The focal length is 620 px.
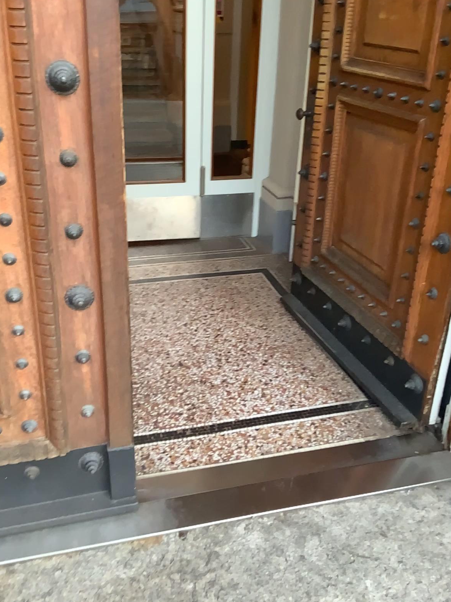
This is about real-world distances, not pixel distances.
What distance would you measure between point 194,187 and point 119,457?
2371mm

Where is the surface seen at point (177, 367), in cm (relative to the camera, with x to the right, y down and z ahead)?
(-22, 30, 281)

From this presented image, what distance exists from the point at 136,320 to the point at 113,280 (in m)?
1.52

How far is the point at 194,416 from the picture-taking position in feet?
8.19

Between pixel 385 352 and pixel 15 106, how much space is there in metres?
1.76

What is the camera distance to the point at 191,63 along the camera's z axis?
3.72m

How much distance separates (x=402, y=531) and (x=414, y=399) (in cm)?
58

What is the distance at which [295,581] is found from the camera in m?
1.81

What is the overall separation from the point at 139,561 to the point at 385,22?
2089 millimetres

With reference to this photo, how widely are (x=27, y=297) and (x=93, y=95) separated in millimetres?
561

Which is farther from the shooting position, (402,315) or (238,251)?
(238,251)

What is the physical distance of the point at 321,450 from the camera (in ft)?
7.64

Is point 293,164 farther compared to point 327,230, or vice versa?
point 293,164

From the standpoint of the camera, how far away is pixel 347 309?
9.23 feet

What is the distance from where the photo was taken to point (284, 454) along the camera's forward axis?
2.31 m

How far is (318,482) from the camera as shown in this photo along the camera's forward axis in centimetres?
216

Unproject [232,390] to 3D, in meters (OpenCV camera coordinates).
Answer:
(0.03, 0.38, 2.67)

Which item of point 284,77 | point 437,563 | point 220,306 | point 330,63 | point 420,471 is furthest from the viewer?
point 284,77

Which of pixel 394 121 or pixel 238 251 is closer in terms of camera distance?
pixel 394 121

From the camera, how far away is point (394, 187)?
2376mm

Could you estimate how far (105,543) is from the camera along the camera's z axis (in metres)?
1.90

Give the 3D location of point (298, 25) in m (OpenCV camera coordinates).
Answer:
(0.46, -1.71, 3.79)

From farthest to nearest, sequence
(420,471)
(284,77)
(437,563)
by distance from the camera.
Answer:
1. (284,77)
2. (420,471)
3. (437,563)
